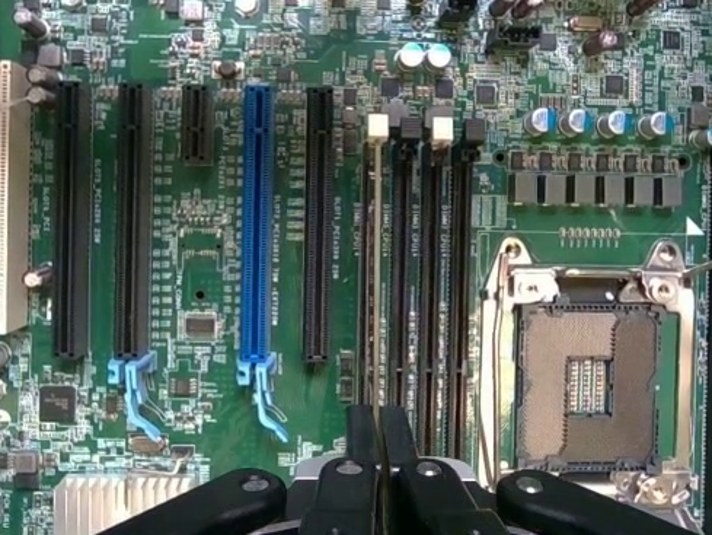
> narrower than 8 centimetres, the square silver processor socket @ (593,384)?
Yes.
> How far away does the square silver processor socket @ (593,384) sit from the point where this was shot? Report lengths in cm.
20.2 centimetres.
